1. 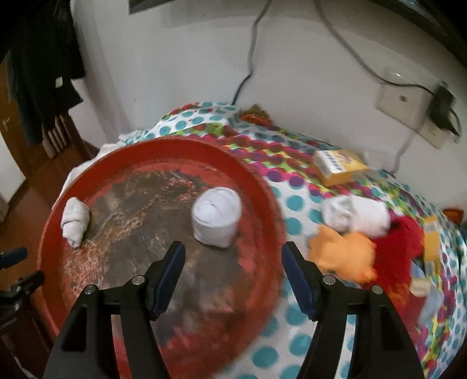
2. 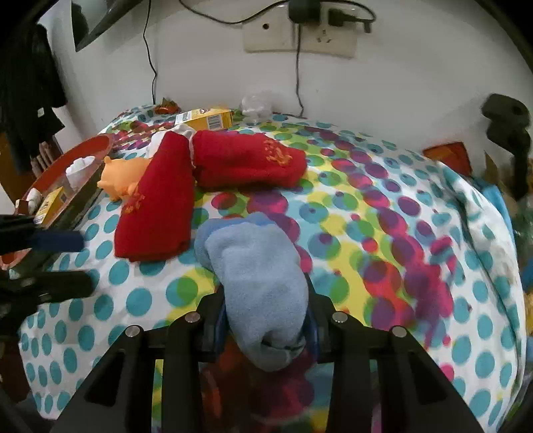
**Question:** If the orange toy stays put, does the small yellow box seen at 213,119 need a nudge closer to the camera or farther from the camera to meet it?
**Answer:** closer

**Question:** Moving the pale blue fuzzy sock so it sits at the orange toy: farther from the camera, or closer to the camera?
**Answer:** farther

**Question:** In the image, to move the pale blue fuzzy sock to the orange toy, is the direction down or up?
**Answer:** up

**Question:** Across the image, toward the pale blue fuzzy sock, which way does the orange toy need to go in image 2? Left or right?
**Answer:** right

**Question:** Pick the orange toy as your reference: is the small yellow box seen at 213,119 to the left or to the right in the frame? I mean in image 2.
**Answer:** right

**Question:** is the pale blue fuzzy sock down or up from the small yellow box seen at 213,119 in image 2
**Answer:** down

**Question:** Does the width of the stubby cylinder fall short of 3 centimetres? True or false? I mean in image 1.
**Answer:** false

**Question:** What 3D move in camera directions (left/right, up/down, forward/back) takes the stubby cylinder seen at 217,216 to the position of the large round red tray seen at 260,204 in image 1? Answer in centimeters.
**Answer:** right 4.5 centimetres; up 1.0 centimetres; forward 3.9 centimetres

